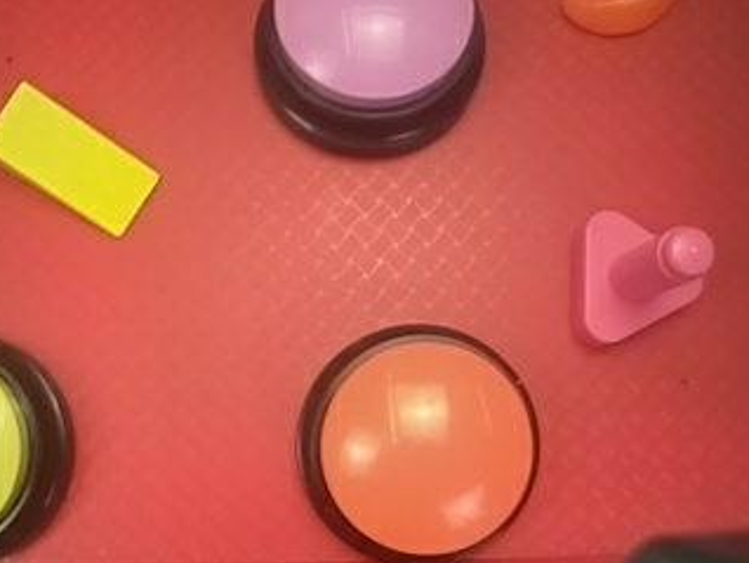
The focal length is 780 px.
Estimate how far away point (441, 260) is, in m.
0.30
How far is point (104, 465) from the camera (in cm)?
29.2
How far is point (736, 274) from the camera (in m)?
0.30
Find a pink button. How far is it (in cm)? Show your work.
Location: (373, 27)
Opposite edges: (271, 22), (475, 5)
Apparent size = √((475 − 271)² + (22 − 5)²) = 205 px
Real size ≈ 7.4 cm
Depth = focal length × real size / apparent size = 780 × 7.4 / 205 = 28.2 cm
